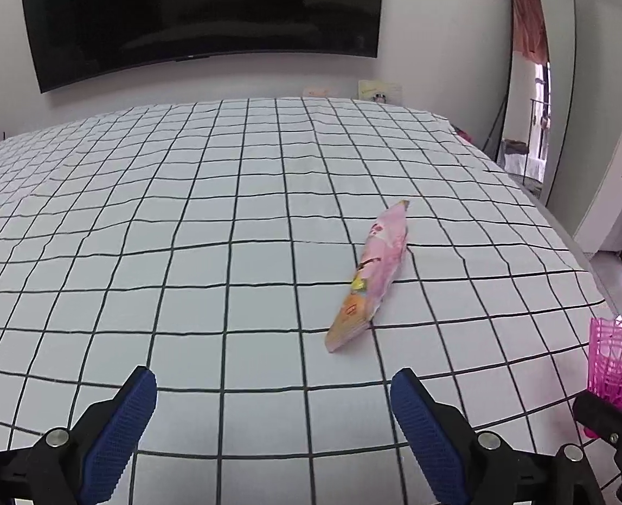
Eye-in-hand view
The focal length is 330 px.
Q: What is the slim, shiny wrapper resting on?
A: The white sheet with dark grid lines
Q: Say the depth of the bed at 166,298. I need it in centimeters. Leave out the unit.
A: 21.2
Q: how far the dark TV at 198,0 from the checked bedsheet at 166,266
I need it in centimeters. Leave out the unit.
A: 117.9
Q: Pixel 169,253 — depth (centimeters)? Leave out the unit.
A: 24.4
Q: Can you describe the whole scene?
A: A bed-like surface covered in a white sheet with dark grid lines fills most of the view, with a narrow pink and orange packet lying on it. A dark TV screen is on the pale wall behind, and part of a bright pink mesh-like object shows at the right edge. Two black gripper fingers with blue ridged pads reach in from the bottom.
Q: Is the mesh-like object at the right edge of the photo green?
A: No, the mesh-like object at the right edge is bright pink.
